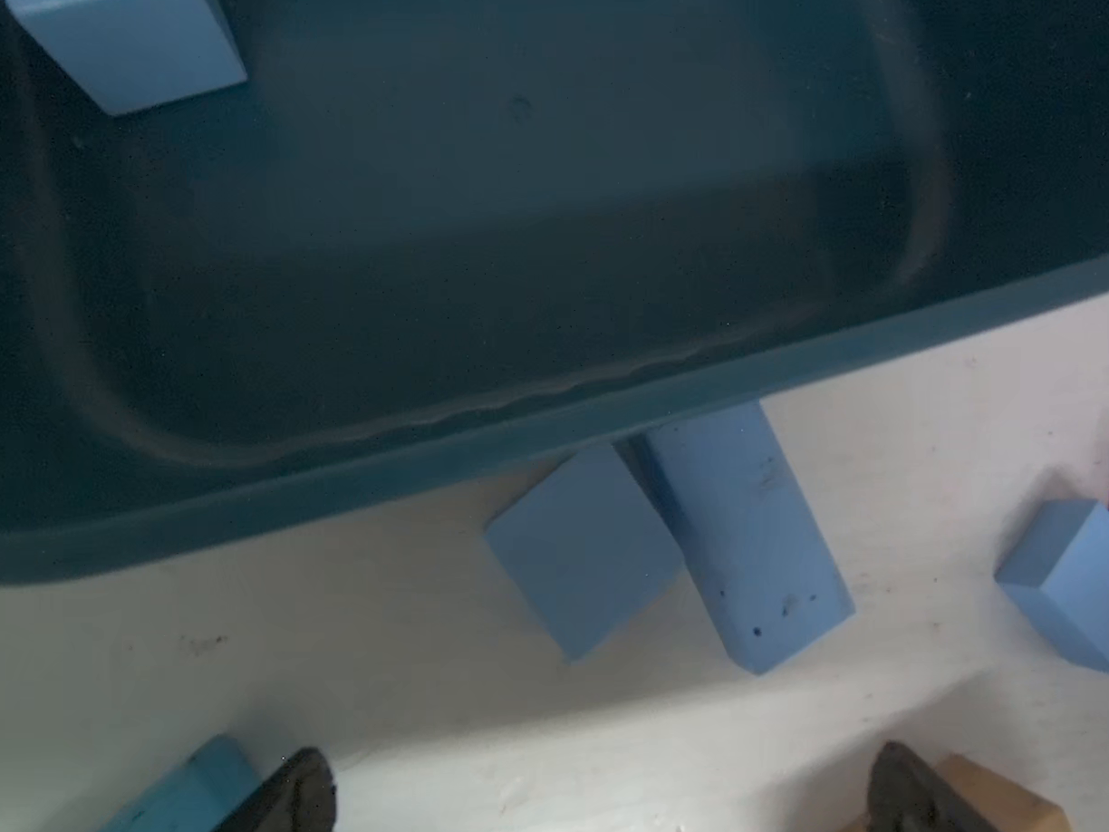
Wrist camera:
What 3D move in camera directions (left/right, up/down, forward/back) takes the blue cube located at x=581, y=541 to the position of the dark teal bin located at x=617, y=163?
right by 0 inches, then up by 3 inches, then forward by 1 inch
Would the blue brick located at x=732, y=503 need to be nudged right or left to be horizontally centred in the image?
left
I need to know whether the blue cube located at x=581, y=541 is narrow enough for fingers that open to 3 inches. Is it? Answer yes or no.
yes
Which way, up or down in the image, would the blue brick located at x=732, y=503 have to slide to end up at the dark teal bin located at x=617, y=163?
up
